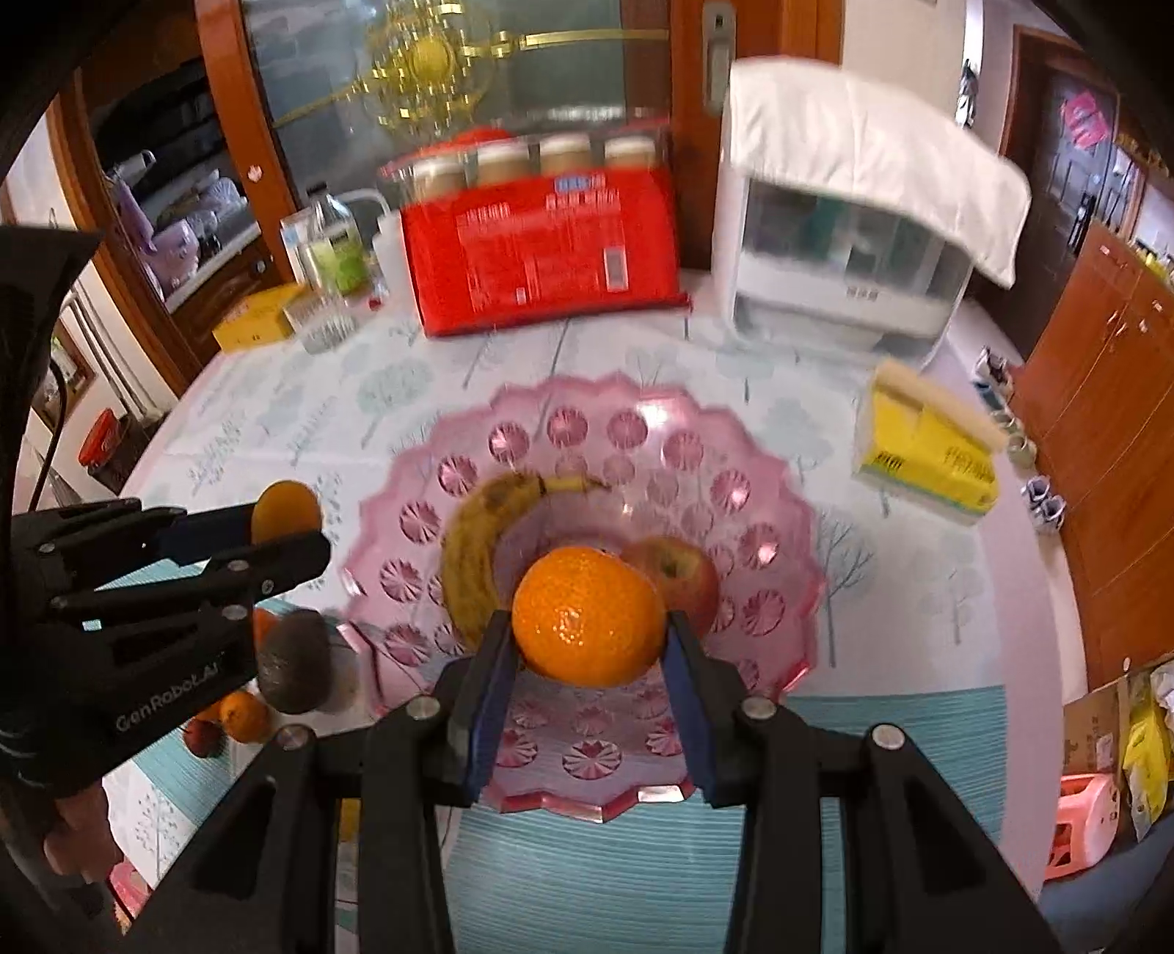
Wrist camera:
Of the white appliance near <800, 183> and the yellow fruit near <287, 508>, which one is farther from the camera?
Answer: the white appliance
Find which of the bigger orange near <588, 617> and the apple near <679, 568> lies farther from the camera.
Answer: the apple
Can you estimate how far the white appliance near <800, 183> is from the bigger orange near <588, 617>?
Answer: 33 centimetres
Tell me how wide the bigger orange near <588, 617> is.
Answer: 4 centimetres
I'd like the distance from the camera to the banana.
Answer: 27 centimetres
